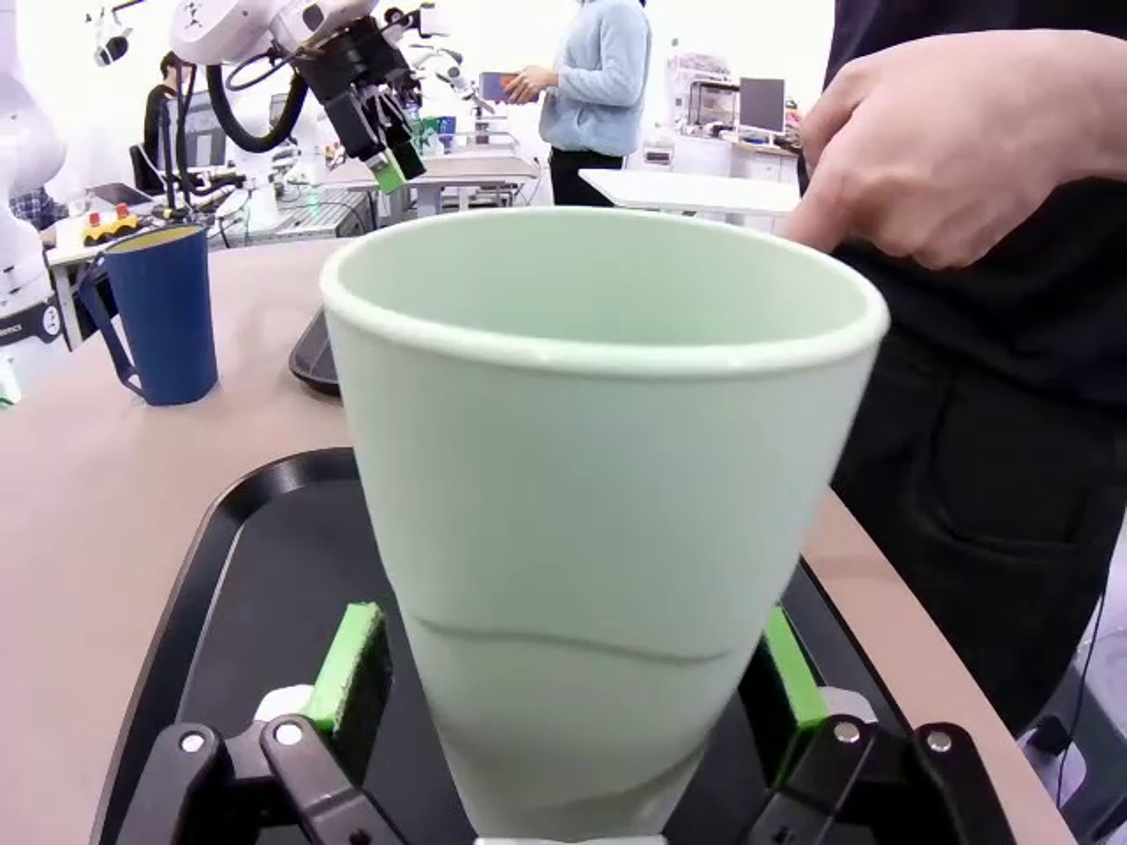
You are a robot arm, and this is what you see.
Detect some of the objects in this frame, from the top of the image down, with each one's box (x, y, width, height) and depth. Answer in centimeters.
1. black computer monitor: [740, 77, 45, 57]; 346.4 cm
2. black computer monitor: [157, 93, 70, 76]; 203.8 cm
3. white table: [320, 153, 221, 65]; 165.2 cm
4. white table: [579, 169, 220, 49]; 134.0 cm
5. white table: [46, 215, 65, 135]; 140.1 cm
6. blue mug: [79, 225, 139, 182]; 34.4 cm
7. white table: [0, 241, 1072, 604]; 27.9 cm
8. black tray: [289, 310, 51, 88]; 44.9 cm
9. black tray: [92, 449, 817, 396]; 25.3 cm

